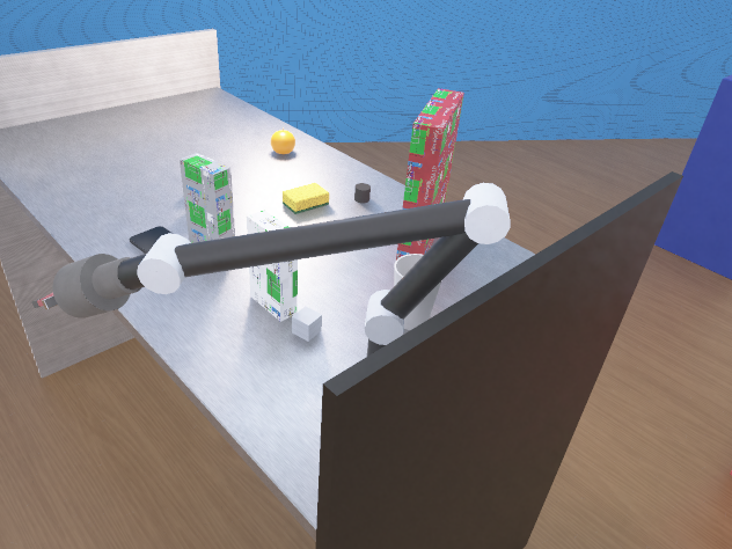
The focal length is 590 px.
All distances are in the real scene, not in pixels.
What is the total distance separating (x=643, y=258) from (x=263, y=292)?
26.99 inches

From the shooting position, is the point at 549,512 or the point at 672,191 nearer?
the point at 672,191

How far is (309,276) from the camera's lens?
113.3 centimetres

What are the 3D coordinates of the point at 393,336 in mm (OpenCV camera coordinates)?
(37, 85, 802)

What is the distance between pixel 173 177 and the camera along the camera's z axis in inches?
55.85

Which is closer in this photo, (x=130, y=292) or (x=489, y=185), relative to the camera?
(x=489, y=185)

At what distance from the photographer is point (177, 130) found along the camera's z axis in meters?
1.650

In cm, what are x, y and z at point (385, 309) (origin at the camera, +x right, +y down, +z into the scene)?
(2.6, 4.8, 79.3)

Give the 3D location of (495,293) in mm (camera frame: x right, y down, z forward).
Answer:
(149, 22, 680)

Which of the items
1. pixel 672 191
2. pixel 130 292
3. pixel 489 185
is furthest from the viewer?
pixel 672 191

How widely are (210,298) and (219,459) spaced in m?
0.936

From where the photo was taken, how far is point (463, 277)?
1168 mm

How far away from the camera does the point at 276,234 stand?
2.327 ft

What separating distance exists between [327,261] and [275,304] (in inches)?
7.99

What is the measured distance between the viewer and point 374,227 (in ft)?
2.293

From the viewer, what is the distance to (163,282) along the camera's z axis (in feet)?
2.340

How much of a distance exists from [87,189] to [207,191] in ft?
1.440

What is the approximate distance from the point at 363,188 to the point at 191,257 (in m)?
0.717

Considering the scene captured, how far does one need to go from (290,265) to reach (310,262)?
0.676ft

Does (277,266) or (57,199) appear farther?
(57,199)

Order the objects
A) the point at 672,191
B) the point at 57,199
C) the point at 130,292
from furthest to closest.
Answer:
the point at 57,199
the point at 672,191
the point at 130,292

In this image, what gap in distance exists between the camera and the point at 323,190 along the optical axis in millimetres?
1354

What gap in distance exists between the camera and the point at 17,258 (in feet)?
5.808
